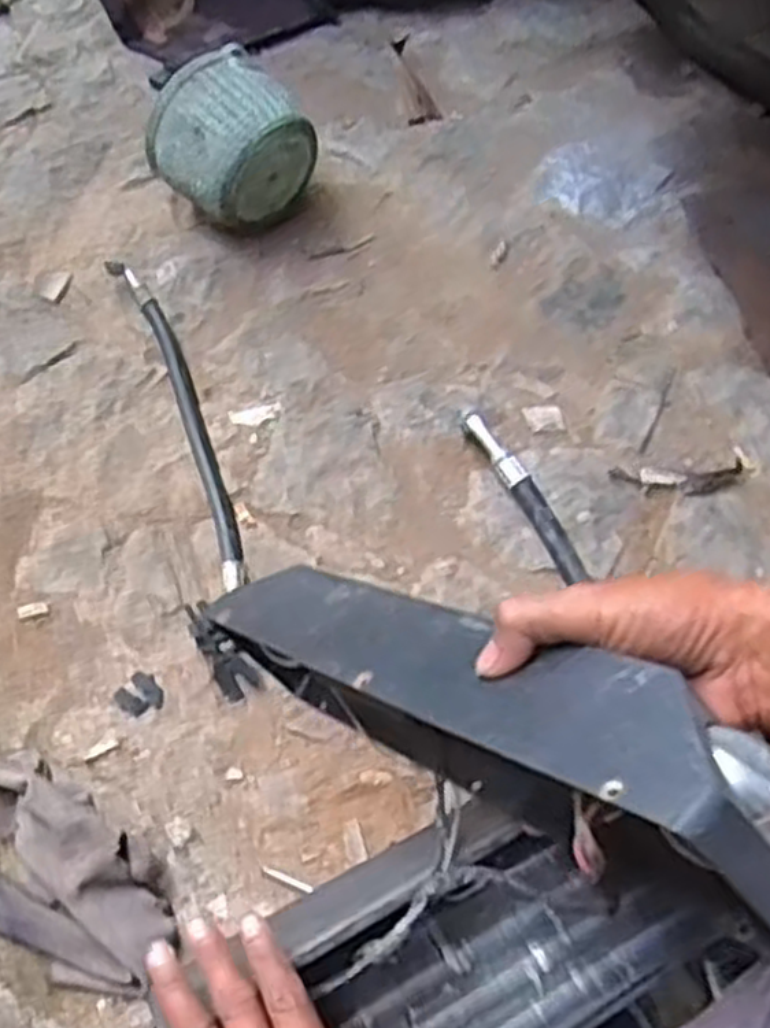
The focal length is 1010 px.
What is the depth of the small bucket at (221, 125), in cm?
120.7
